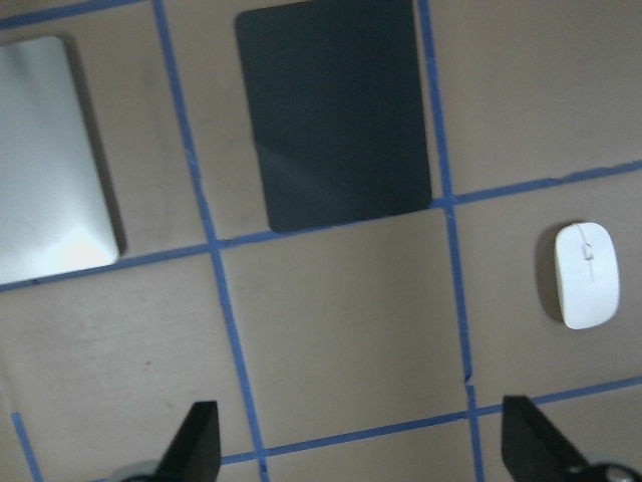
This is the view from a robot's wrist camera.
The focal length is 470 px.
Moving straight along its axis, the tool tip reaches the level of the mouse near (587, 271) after 305 millimeters.
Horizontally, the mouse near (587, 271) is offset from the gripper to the right.
